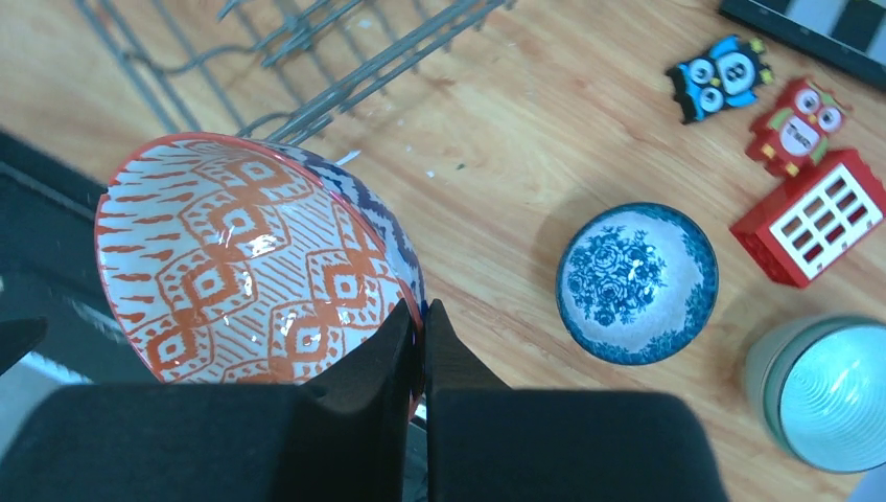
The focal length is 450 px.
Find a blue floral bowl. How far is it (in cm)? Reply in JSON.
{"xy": [637, 281], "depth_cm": 36.6}
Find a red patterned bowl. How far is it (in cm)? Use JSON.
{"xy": [253, 284], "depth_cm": 18.5}
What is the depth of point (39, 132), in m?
0.347
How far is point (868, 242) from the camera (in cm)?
38.1
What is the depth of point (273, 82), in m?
0.348
